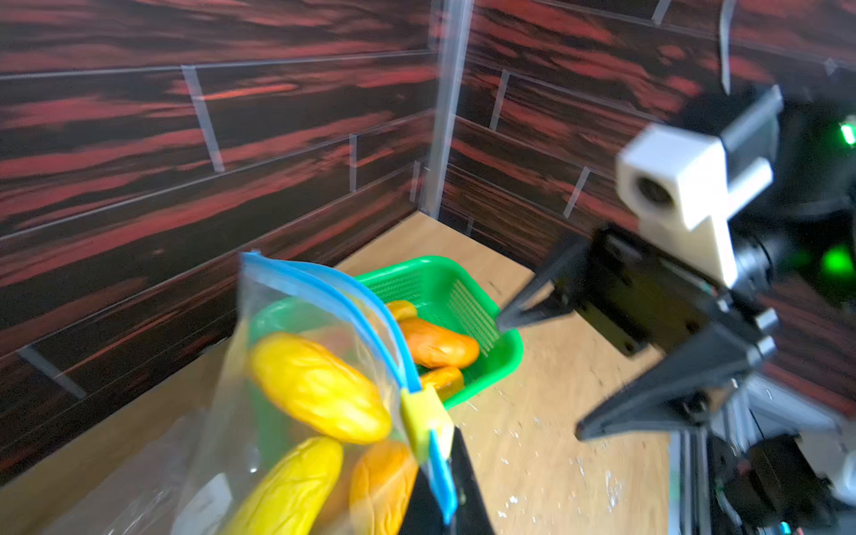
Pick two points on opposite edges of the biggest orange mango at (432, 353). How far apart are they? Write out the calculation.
True size ≈ 6.4 cm
Edge pixels: (428, 367), (442, 328)
Size in the image = √((442 - 428)² + (367 - 328)²) = 41 px
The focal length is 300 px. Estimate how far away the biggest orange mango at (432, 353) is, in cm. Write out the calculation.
Distance from the camera = focal length × true size / size in the image = 300 × 6.4 / 41 = 46.8 cm
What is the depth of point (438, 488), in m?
0.07
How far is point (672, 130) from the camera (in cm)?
12.9
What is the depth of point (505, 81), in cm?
63.3
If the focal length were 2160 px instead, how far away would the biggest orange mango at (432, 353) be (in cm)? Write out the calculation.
Distance from the camera = focal length × true size / size in the image = 2160 × 6.4 / 41 = 337.2 cm
